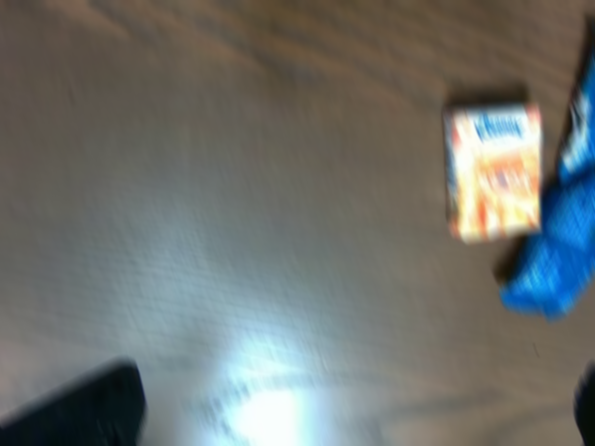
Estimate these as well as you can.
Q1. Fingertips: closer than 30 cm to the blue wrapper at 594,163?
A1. Yep.

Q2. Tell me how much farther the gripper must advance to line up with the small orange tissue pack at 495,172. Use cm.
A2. 18.3

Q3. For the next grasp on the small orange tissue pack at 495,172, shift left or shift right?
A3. right

